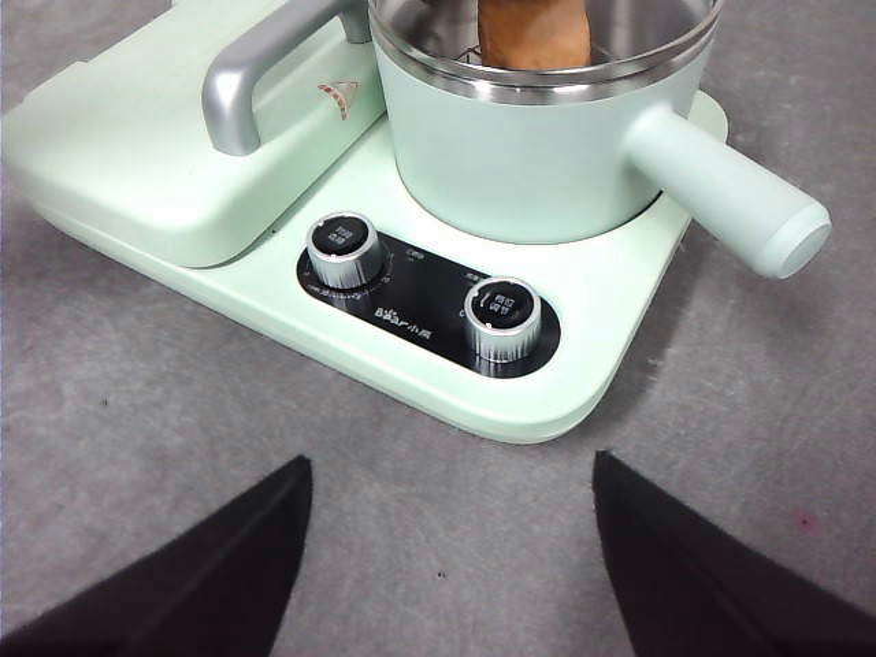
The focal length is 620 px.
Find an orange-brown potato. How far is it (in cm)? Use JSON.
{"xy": [527, 34], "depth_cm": 27.9}
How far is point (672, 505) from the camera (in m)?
0.097
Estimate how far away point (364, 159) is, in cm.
35.1
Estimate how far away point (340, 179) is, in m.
0.342
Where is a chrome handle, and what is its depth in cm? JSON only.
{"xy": [241, 65], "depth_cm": 28.8}
